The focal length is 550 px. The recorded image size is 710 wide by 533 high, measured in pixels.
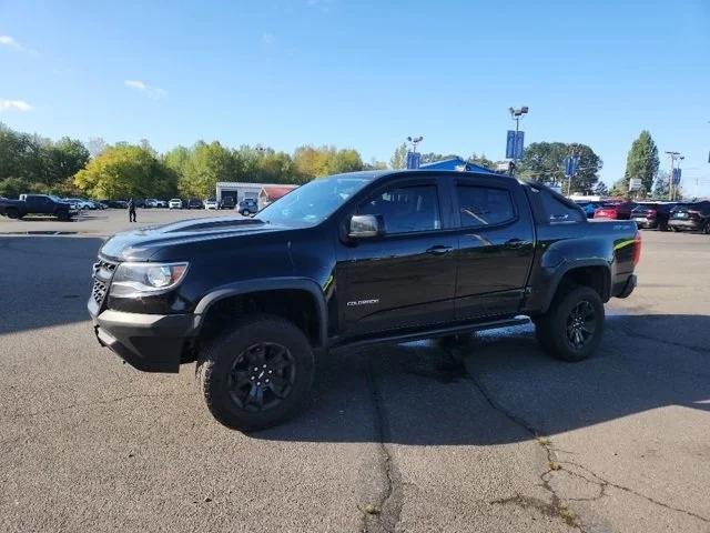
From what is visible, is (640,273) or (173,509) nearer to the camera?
(173,509)

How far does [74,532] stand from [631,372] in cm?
505

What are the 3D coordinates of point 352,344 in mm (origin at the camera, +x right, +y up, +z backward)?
(-22, -617, -4336)

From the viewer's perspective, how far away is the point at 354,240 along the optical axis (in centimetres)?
425

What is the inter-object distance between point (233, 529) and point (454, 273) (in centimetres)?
280

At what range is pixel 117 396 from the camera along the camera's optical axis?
4.53 metres

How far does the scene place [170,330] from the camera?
3.66m

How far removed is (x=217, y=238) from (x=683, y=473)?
3464mm

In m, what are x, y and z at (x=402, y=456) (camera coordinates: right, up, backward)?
(0.31, -1.25, -3.62)

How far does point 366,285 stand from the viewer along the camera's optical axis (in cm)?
433

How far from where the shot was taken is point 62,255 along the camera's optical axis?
14.2 meters

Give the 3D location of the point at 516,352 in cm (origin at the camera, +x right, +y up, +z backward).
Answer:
(180, -96, -612)

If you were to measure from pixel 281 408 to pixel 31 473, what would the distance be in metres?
1.59

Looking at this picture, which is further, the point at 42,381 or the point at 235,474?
the point at 42,381

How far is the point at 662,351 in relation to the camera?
6.40 m

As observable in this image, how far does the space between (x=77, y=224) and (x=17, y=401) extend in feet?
96.3

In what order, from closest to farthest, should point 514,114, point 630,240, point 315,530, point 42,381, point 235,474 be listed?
point 315,530
point 235,474
point 42,381
point 630,240
point 514,114

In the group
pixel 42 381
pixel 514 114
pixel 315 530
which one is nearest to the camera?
pixel 315 530

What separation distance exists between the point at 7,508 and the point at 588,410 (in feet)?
13.4

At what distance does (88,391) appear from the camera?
4.62 metres

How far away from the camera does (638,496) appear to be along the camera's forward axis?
3229 mm

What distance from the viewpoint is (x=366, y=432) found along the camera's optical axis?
400 centimetres
